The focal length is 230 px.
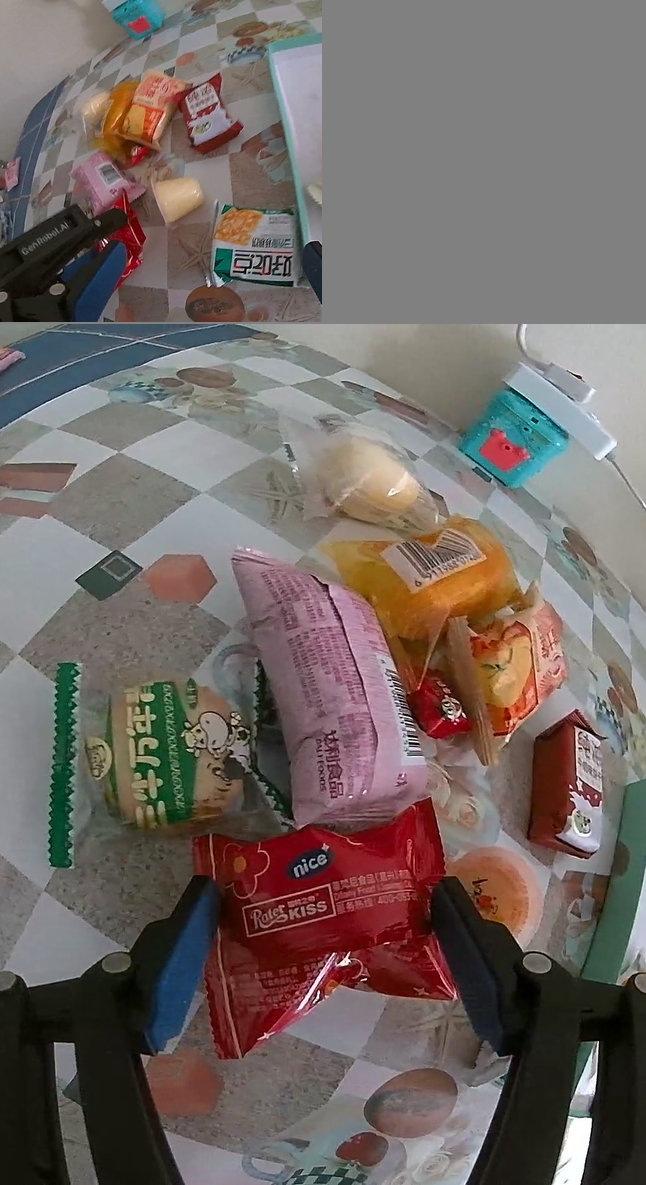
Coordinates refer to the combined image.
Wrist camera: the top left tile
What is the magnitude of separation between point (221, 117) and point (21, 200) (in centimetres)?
51.4

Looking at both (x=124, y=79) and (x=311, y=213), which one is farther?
(x=124, y=79)

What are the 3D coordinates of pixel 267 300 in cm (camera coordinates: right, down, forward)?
(7.6, 10.7, 13.5)

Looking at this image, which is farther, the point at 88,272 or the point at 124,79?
the point at 124,79

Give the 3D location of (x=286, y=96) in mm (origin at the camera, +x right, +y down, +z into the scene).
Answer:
(120, -66, 192)

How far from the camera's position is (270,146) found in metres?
0.186

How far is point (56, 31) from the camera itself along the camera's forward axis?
0.495 m

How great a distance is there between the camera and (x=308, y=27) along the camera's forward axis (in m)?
0.214

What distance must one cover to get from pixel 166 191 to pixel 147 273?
91mm

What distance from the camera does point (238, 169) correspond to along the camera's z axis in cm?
19.6

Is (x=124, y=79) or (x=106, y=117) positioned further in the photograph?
(x=124, y=79)

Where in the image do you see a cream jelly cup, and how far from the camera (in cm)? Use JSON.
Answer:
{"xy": [179, 199], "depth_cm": 18.7}

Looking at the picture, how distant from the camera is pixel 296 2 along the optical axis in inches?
9.67

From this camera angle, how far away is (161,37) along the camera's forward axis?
398 millimetres

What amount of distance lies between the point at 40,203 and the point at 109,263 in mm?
390

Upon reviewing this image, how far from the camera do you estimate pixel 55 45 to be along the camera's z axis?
21.14 inches

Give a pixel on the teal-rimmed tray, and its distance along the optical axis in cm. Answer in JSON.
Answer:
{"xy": [286, 127], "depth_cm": 15.4}

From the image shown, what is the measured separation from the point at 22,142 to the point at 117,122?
573 mm

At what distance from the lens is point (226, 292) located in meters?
0.157

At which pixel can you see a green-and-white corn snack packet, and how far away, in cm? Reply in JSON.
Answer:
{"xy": [256, 245], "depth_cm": 13.7}
